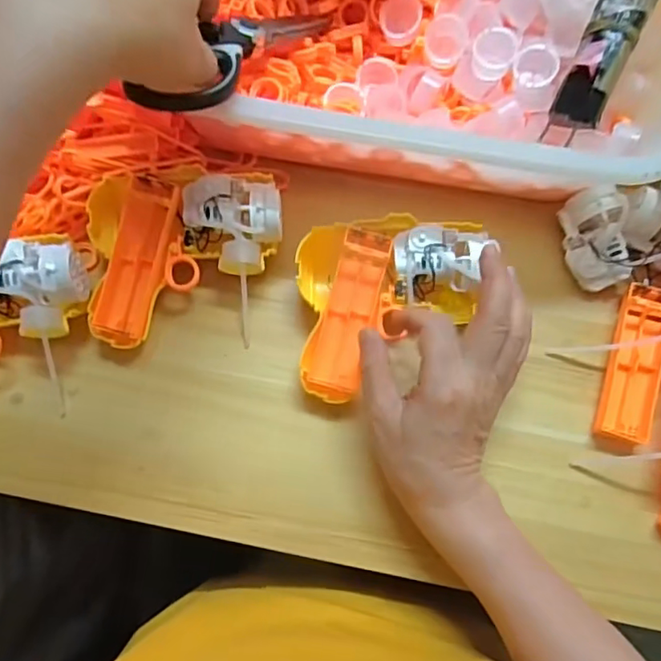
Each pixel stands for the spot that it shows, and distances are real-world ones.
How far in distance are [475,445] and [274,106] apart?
0.246 m

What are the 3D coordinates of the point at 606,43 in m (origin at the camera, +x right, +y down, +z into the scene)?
(0.172, -0.173, 0.381)

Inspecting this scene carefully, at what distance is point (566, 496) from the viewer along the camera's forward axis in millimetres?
367

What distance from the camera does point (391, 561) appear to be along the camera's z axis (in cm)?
34.7

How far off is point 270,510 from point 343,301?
0.505 ft

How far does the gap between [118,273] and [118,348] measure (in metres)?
0.052

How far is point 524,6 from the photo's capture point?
42.8cm

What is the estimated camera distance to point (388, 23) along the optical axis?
43.8 cm

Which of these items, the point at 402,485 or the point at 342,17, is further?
the point at 342,17

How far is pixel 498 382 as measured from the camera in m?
0.333

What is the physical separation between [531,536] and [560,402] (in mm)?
96

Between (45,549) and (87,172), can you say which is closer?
(87,172)

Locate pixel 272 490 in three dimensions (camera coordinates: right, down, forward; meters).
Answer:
(-0.041, 0.113, 0.361)

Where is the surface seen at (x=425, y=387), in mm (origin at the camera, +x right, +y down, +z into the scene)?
(54, 36, 316)

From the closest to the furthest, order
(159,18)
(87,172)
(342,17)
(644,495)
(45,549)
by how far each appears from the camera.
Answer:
(159,18)
(644,495)
(87,172)
(342,17)
(45,549)

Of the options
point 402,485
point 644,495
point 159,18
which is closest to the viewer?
point 159,18

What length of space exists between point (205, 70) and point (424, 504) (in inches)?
10.63

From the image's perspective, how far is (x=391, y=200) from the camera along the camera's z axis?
46.3 centimetres

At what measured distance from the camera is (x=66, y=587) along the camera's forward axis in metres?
0.664

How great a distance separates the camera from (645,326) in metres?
0.404

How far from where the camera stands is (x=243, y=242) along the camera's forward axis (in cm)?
39.4

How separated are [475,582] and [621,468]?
0.137m

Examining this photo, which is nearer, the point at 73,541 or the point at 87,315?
the point at 87,315
